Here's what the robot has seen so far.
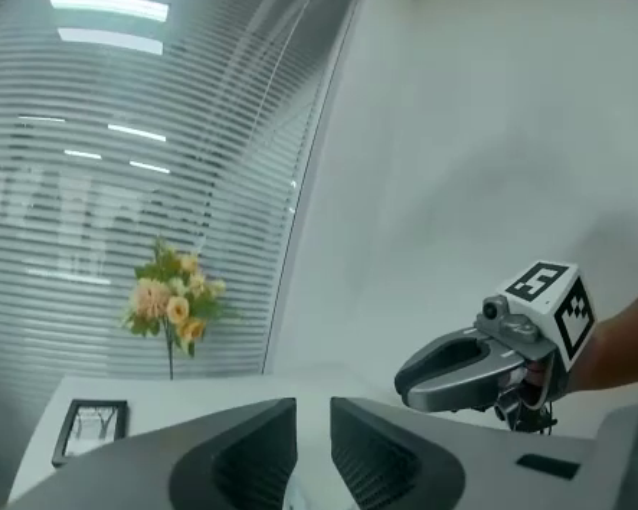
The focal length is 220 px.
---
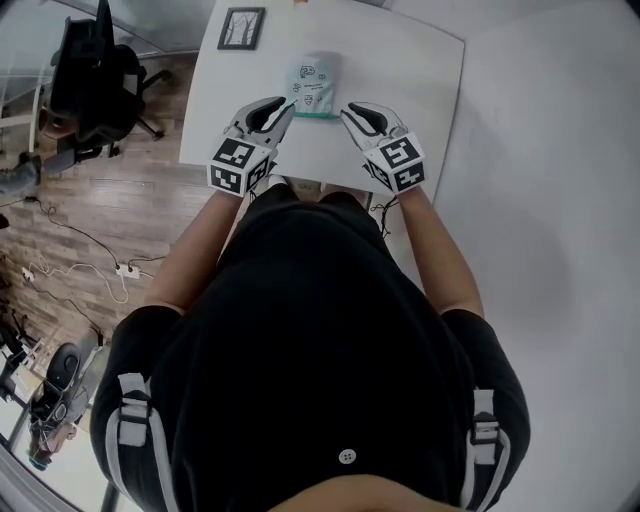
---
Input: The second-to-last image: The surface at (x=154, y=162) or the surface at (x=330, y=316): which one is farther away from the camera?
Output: I'd go with the surface at (x=330, y=316).
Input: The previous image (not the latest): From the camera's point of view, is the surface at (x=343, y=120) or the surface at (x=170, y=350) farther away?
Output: It's the surface at (x=343, y=120).
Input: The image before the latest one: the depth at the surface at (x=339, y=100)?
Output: 25.2 inches from the camera.
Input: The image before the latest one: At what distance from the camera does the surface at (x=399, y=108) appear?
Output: Its depth is about 30.1 inches.
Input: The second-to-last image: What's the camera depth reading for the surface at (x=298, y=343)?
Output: 25.3 inches, roughly.
